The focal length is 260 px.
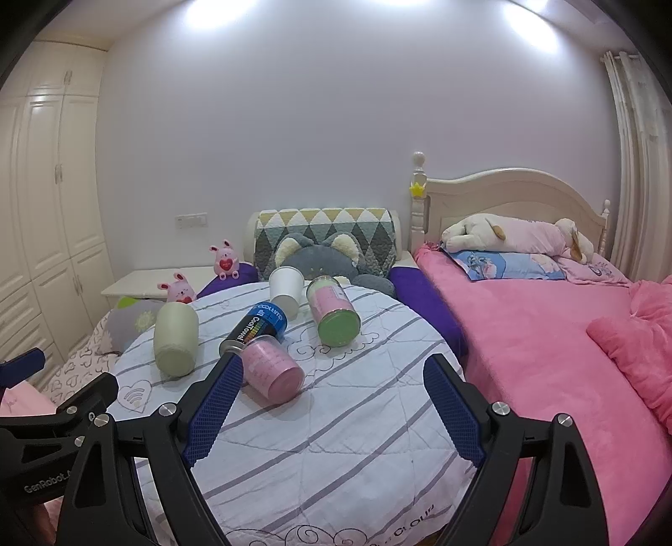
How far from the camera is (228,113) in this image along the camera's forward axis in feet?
3.51

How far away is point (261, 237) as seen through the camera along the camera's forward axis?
1.18 metres

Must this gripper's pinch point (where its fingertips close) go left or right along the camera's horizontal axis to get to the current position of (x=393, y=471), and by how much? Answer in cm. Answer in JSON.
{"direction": "right", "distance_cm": 5.7}

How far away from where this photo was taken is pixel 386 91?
991 mm

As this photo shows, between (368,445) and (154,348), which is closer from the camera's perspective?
(368,445)

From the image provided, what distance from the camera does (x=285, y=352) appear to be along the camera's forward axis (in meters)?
0.30

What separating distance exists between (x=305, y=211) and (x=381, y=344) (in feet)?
3.24

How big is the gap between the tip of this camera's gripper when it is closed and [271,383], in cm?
16.4

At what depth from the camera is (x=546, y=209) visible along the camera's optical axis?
1124mm

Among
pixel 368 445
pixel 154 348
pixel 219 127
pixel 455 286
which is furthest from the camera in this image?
pixel 219 127

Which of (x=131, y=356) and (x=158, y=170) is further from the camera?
(x=158, y=170)

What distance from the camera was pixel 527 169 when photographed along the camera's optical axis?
3.400 ft

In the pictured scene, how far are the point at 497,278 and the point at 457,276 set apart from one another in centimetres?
18.9

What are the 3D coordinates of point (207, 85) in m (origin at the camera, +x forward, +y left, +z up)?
(0.981, 0.690, 1.127)

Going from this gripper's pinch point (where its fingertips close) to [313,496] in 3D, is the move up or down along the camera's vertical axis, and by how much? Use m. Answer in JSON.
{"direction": "down", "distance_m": 0.148}

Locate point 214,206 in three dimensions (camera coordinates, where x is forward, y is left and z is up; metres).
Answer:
(1.310, 0.664, 0.460)

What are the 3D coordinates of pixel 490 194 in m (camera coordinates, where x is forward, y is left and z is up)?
(1.153, -0.866, 0.508)

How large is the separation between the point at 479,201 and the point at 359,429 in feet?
4.45

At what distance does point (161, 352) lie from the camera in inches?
11.40

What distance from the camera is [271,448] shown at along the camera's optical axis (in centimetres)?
22.3

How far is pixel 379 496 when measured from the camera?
0.562ft

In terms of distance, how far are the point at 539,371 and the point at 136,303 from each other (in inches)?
64.82

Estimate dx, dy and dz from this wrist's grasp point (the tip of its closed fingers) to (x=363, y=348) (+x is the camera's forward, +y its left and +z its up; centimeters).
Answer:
(24.9, -4.7, -5.5)

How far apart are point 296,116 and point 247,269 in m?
0.80

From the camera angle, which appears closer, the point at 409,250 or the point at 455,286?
the point at 455,286

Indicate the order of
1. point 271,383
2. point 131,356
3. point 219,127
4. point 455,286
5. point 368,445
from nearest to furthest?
1. point 368,445
2. point 271,383
3. point 131,356
4. point 455,286
5. point 219,127

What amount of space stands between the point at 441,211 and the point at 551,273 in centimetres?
66.7
